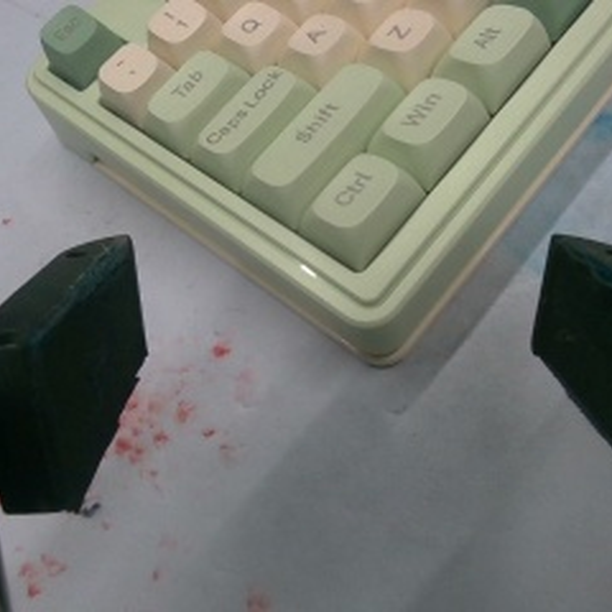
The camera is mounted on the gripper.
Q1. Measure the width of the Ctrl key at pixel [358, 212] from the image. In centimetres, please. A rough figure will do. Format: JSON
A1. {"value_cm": 2}

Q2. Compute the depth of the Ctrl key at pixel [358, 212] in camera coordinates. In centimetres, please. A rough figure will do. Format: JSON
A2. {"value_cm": 11}

